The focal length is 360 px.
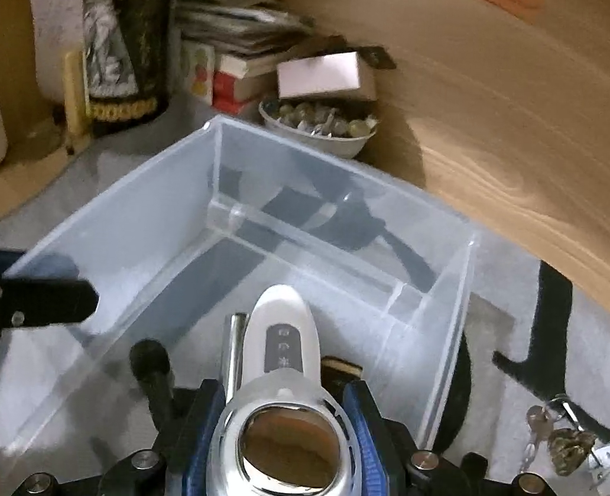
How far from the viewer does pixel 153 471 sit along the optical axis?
0.206 ft

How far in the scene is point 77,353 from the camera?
159 mm

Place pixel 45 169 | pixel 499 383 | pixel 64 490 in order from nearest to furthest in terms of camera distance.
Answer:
pixel 64 490 < pixel 499 383 < pixel 45 169

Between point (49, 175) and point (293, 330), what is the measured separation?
28.8 cm

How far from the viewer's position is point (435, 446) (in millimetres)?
166

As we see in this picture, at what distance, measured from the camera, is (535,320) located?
0.248 m

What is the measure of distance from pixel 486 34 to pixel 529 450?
32.9 centimetres

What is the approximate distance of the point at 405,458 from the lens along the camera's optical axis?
7.1 cm

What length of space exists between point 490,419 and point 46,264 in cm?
24.6

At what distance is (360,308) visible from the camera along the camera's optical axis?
22.0 centimetres

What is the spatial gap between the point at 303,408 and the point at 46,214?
0.249 metres

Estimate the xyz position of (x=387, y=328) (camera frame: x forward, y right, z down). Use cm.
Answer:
(21.4, 5.1, 4.8)

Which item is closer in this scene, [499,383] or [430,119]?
[499,383]

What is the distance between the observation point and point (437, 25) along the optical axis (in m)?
0.276

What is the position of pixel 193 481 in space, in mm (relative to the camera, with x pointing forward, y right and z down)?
(65, -24, 50)

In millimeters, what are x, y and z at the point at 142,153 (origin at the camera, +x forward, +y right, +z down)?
(282, -136, -85)

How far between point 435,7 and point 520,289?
260 mm

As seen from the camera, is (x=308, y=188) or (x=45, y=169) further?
(x=45, y=169)

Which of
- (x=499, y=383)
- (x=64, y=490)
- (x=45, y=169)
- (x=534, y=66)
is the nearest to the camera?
(x=64, y=490)

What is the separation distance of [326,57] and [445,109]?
0.411ft

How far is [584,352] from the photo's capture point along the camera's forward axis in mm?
235

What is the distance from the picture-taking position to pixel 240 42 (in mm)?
265
